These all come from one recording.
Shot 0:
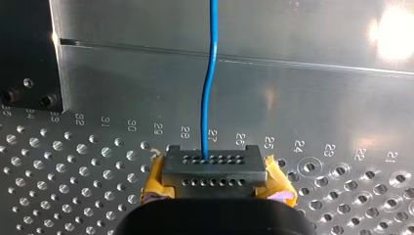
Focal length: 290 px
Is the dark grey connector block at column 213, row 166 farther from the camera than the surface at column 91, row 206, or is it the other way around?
surface at column 91, row 206

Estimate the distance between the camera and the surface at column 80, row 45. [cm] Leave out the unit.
19.8

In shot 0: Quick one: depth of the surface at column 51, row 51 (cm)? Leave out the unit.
19.8

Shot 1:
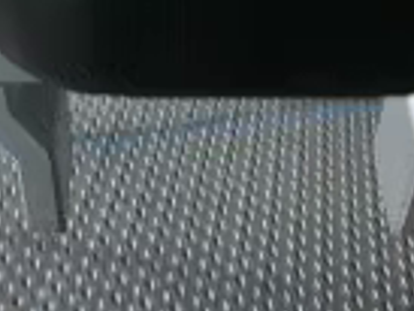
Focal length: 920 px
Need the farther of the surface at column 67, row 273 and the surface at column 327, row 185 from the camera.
surface at column 327, row 185

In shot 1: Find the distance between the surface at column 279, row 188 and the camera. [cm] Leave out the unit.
73.2

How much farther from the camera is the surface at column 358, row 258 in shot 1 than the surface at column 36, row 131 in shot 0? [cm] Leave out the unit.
43.9

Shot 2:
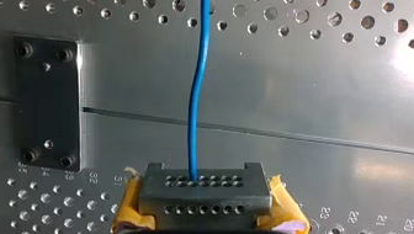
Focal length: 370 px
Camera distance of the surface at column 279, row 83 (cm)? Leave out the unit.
25.4

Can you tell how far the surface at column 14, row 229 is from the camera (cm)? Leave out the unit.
31.4

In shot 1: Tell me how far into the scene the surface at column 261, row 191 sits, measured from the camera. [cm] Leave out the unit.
72.6

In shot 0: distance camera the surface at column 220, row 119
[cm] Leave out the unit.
20.3

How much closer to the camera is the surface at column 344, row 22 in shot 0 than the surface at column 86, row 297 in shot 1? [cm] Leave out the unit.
42.4

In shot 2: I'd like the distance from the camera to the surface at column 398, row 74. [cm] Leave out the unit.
24.3

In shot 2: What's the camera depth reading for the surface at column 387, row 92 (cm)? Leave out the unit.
24.7

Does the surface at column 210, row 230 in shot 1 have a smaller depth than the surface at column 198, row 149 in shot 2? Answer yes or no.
No

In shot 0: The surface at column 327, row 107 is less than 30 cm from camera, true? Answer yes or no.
Yes

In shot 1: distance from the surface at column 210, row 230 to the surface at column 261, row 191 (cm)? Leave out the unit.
7.2

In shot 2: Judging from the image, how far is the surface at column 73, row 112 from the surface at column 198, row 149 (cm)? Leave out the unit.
9.7

